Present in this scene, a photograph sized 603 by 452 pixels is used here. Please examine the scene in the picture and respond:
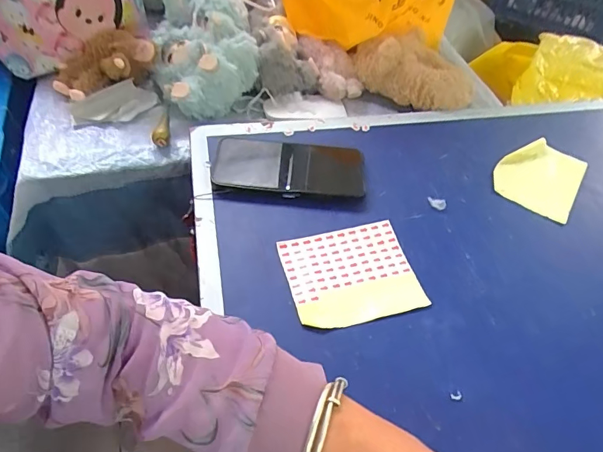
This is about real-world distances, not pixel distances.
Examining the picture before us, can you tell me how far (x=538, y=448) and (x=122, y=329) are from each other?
325 mm

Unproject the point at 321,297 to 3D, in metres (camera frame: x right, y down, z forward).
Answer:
(0.018, 0.065, 0.399)

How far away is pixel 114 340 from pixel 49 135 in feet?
1.11

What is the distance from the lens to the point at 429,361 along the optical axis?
1.215 ft

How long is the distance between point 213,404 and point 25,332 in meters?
0.12

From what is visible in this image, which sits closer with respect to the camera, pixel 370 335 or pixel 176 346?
pixel 176 346

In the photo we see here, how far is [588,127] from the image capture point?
0.58 meters

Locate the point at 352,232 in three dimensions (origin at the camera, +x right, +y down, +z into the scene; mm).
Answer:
(51, 6, 445)

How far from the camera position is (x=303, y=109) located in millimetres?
586

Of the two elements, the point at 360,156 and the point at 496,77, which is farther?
the point at 496,77

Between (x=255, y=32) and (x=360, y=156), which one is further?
(x=255, y=32)

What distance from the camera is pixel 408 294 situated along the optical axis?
40.9 cm

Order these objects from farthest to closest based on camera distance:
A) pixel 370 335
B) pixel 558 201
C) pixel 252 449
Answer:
pixel 558 201 > pixel 370 335 > pixel 252 449

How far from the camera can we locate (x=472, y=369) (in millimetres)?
369

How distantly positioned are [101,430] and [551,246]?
2.292ft

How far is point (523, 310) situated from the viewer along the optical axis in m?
0.41

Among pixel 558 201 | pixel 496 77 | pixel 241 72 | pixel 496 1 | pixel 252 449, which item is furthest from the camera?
pixel 496 1

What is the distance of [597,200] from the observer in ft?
1.68

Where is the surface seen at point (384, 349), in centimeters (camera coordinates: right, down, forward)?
(7.1, 10.6, 37.5)

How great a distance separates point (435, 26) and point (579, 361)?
0.51m

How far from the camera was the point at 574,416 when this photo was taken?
365 mm

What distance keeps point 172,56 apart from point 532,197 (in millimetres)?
476

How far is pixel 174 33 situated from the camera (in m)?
0.61
